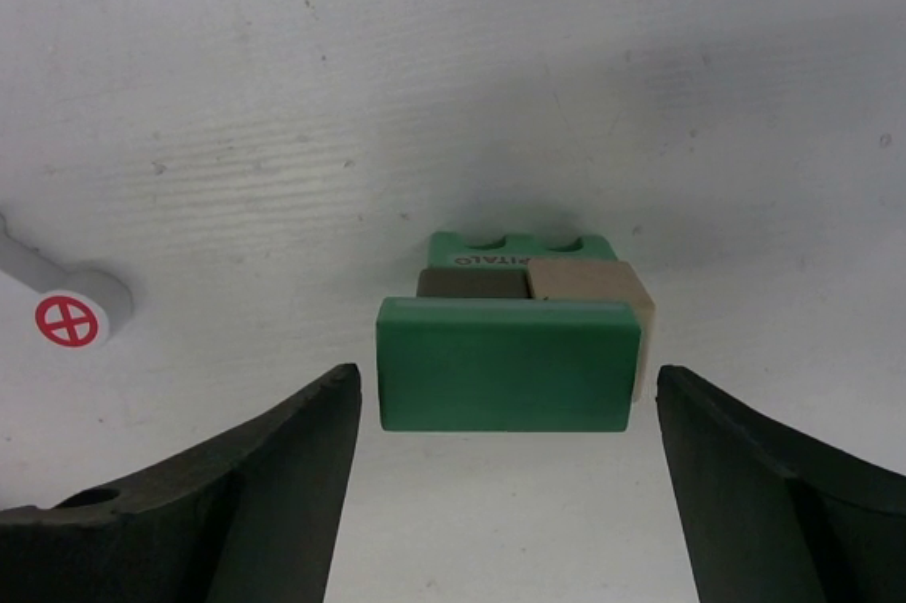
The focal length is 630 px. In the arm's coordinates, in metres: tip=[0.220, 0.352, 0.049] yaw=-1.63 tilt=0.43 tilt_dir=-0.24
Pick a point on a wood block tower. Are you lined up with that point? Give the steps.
Wood block tower: at (511, 348)
Where the gripper would land: (514, 353)
Offset right in the picture ~ -0.001 m
Offset up in the picture ~ 0.004 m
Picture right, in the arm's axes = (cos(yaw), sin(yaw)) = (cos(-1.63), sin(-1.63)) = (-0.059, -0.998)
Picture up, in the arm's axes = (-sin(yaw), cos(yaw)) = (0.998, -0.059)
Move = offset right * picture right + offset up * picture up = -0.001 * (-0.059, -0.998) + 0.004 * (0.998, -0.059) = (0.004, 0.001) m
New position = tip + move = (0.220, 0.352) + (0.004, 0.001) = (0.224, 0.353) m
Distance to move = sqrt(0.004**2 + 0.001**2) = 0.004 m
Lined up (within 0.02 m)? 0.004 < 0.02, so yes
